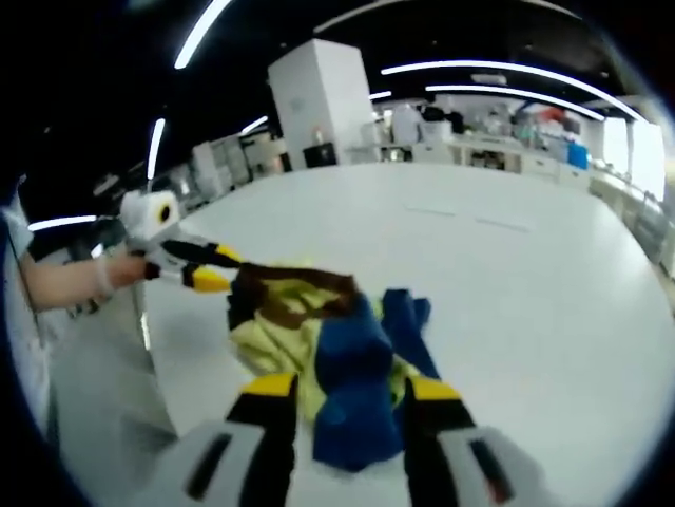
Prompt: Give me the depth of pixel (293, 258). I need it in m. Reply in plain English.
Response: About 0.39m.

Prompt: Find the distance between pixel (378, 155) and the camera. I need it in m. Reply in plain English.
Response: I'd say 2.84m.

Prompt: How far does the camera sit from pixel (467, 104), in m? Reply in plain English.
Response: Somewhere near 3.97m.

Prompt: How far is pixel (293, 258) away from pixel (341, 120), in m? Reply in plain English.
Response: 2.77m or so.

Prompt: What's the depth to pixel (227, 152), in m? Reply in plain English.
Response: It's about 4.84m away.

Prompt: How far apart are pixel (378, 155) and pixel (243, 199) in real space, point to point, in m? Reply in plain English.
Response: I'd say 2.40m.

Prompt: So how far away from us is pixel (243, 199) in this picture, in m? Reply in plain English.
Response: 1.09m, roughly.

